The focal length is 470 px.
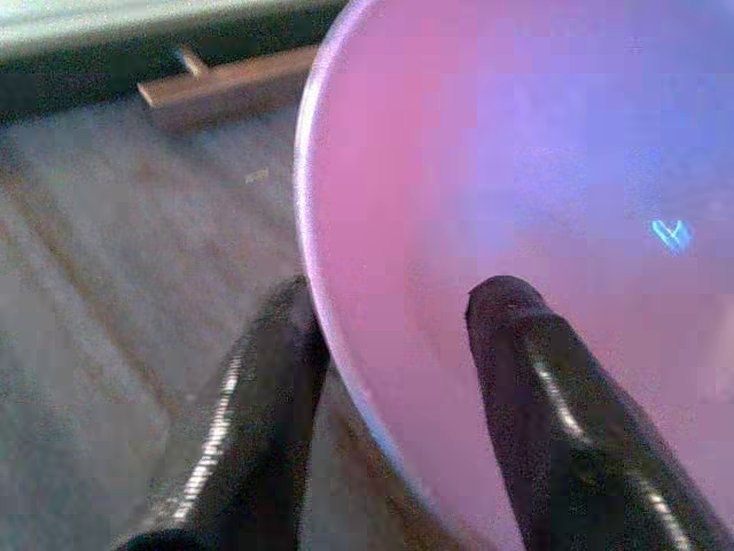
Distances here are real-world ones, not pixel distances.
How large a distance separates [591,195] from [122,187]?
14.7 cm

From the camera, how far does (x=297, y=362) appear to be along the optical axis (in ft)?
0.226

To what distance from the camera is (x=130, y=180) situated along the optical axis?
0.146 meters

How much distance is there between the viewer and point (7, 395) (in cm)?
10.4

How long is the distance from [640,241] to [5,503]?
0.181 meters

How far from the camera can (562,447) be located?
0.060 meters

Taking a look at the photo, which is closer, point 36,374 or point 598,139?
point 36,374

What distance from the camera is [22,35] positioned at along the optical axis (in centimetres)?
15.1

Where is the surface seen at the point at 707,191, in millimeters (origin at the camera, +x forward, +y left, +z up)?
(144, -105, 25)

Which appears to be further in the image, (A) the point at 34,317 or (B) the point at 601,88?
(B) the point at 601,88

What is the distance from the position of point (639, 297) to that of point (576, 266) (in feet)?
0.078

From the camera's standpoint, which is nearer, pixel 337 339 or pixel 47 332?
pixel 337 339

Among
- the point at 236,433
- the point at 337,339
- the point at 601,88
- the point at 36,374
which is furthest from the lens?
the point at 601,88

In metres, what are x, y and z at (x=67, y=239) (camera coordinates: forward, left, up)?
(0.130, 0.085, 0.009)

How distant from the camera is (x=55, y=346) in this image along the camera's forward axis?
112 mm

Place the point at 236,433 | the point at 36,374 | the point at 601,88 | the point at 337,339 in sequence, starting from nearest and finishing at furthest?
the point at 236,433, the point at 337,339, the point at 36,374, the point at 601,88

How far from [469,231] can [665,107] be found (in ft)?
0.226

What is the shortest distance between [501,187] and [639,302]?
0.061 metres

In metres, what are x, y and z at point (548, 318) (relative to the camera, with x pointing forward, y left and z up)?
(0.075, -0.029, -0.008)

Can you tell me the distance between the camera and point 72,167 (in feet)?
0.477

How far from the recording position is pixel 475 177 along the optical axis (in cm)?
13.9

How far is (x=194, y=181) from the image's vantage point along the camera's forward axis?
151mm

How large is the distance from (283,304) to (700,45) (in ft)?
0.445
